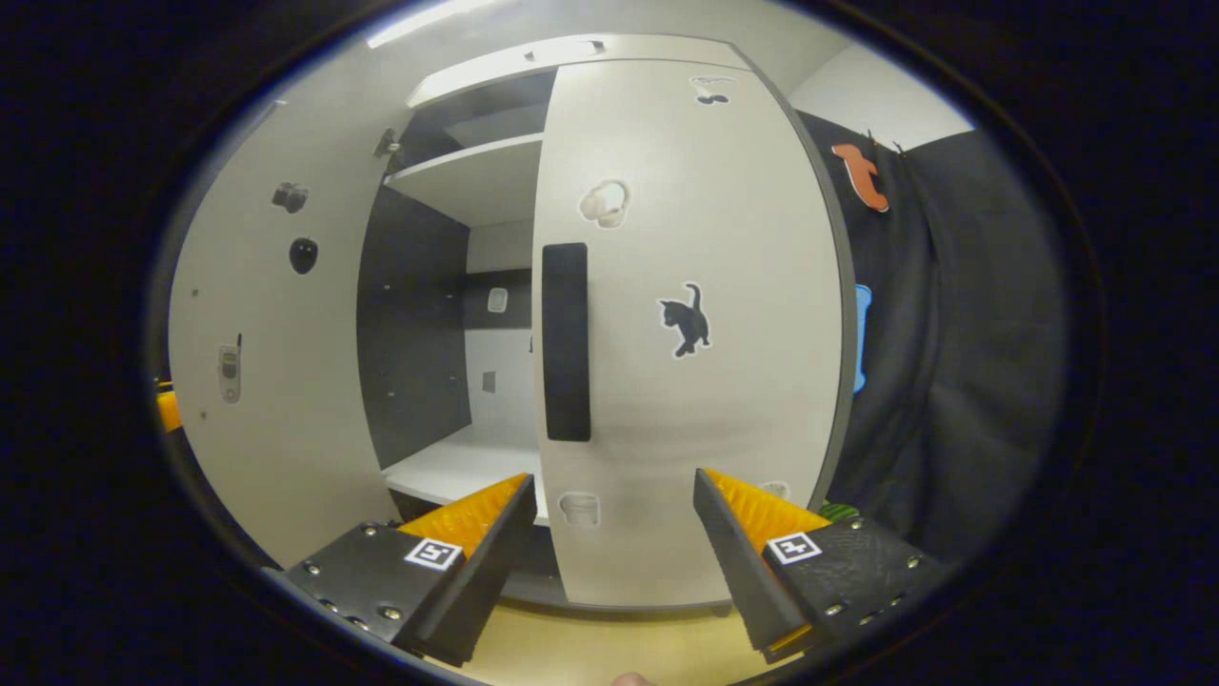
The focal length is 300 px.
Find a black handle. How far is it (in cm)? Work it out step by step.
Location: (566, 341)
Edge pixels: (541, 343), (589, 342)
Size in the image = √((589 - 541)² + (343 - 342)²) = 48 px
True size ≈ 3.0 cm
Distance from the camera = focal length · true size / size in the image = 300 · 3.0 / 48 = 18.8 cm
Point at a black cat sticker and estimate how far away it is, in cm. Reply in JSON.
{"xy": [686, 319], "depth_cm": 21.1}
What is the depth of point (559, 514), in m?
0.24
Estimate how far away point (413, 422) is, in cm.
37.4
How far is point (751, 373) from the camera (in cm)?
20.9
